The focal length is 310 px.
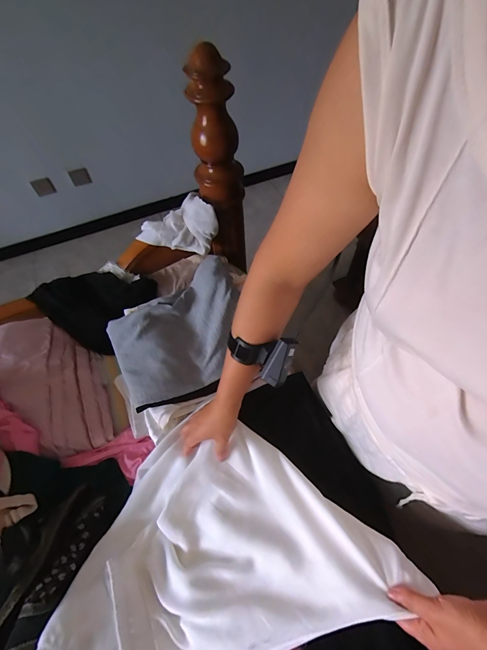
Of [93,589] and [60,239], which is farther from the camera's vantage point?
[60,239]

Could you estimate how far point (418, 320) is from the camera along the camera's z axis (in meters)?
0.248

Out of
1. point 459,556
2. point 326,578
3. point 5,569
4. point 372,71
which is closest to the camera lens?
point 372,71

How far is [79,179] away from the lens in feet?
5.511

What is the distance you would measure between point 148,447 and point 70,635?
0.273 metres

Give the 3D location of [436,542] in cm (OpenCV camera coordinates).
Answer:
(49.5, 55.9, 79.1)

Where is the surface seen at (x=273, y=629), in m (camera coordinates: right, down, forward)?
(0.039, 0.404, 0.410)

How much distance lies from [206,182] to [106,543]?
76.8cm

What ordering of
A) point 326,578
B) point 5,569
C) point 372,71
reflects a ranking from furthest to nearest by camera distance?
point 5,569 → point 326,578 → point 372,71

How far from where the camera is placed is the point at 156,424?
60.0 cm

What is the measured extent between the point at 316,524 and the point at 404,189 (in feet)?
1.564

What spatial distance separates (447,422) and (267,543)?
1.162 ft

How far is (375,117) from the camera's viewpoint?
7.54 inches

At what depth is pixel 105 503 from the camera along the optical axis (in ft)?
1.869

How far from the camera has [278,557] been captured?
458 millimetres

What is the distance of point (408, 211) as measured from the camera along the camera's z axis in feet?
0.706

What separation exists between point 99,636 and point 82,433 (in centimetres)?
31.8

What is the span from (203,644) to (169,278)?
2.401ft

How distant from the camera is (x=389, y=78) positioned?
0.178m

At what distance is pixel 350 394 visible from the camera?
46.2 cm

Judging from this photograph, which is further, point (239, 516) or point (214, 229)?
point (214, 229)

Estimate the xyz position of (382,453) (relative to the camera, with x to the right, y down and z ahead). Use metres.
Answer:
(0.189, 0.175, 0.419)

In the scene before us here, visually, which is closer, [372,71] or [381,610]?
[372,71]
